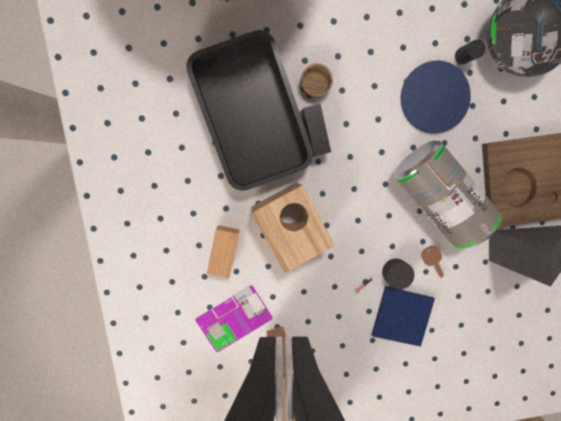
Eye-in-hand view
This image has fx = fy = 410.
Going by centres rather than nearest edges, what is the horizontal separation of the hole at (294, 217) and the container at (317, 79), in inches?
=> 6
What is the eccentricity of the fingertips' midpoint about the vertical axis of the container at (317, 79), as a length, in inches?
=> 7
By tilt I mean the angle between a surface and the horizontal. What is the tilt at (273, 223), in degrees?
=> 0
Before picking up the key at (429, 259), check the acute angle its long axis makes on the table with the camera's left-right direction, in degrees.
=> 62
